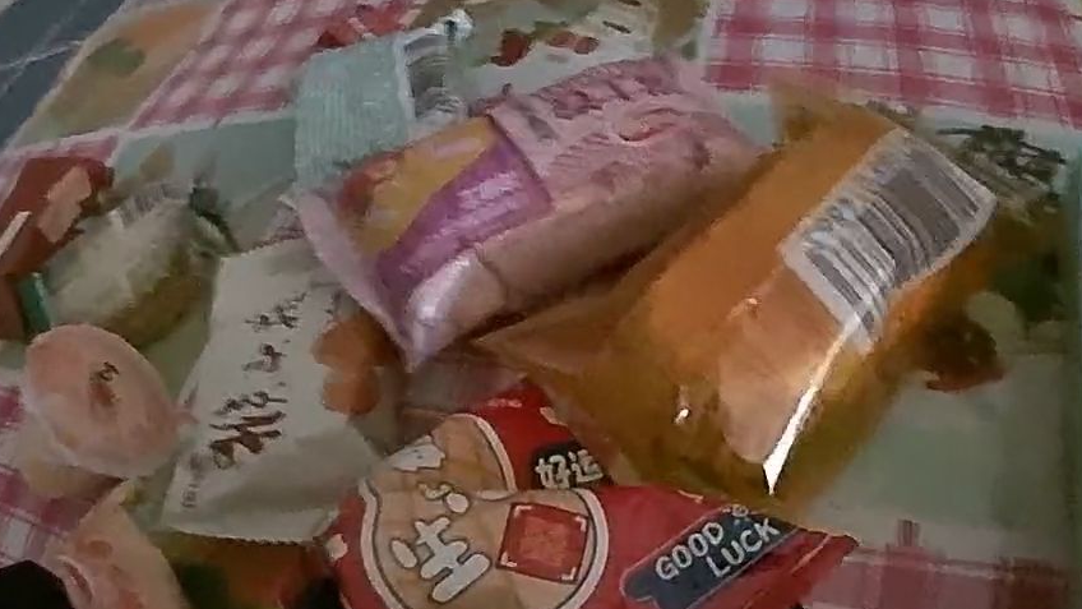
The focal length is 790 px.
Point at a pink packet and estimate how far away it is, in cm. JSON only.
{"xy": [459, 230], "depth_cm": 15.5}
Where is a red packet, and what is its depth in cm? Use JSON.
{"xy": [523, 599], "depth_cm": 10.2}
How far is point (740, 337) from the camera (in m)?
0.12
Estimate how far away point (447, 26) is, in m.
0.22
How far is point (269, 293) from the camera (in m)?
0.19
